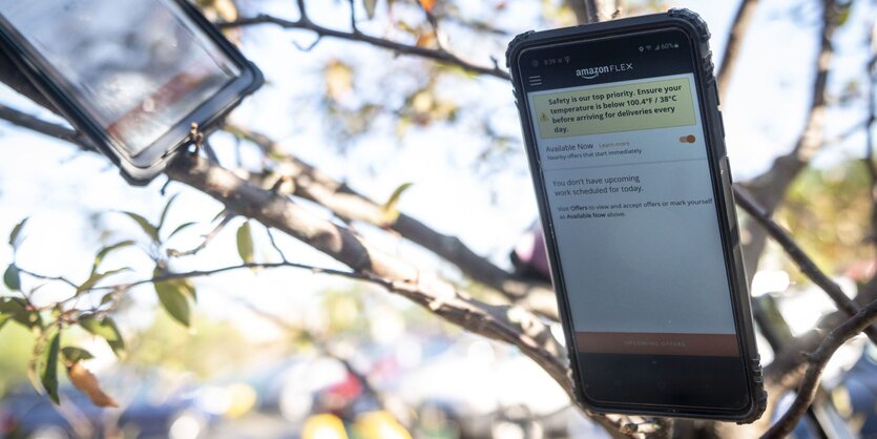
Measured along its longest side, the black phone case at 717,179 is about 0.164 m.
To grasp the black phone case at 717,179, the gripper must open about 0.077 m.
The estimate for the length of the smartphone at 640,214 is 0.166 m.
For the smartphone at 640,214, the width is 0.079 m.
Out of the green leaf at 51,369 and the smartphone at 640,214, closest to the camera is the smartphone.
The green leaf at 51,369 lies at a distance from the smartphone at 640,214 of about 0.289 m.
